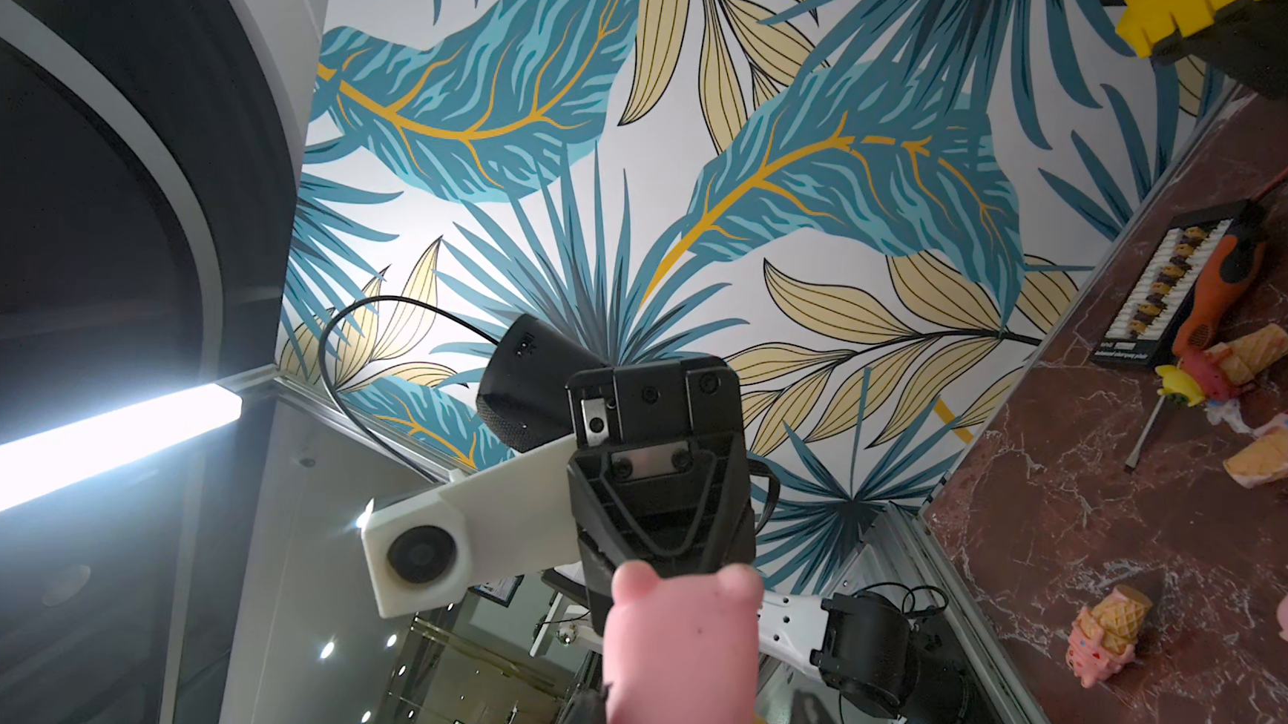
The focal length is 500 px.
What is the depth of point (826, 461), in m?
0.755
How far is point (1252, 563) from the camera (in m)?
0.322
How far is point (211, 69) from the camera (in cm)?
187.9
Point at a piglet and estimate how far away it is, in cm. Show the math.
Position in the image: (683, 632)
Edges: (603, 667), (756, 679)
Span in pixels = √((756 − 603)² + (679 − 667)²) = 153 px
Physical span ≈ 3.1 cm
Depth = focal length × physical span / span in pixels = 500 × 3.1 / 153 = 10.1 cm
